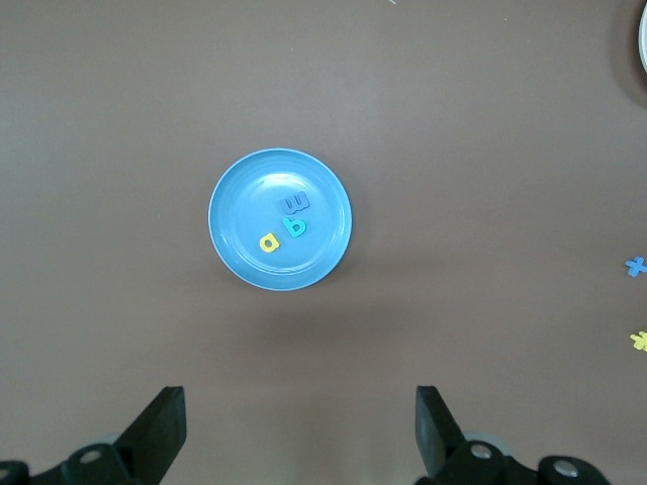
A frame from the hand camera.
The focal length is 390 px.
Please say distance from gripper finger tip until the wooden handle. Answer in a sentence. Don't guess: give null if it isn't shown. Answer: null
What's the left-right separation from the fingertips to the blue plate at [243, 192]? Tell me briefly. Don't guess: give null if it isn't shown. Answer: Just about 4.2 inches to the left.
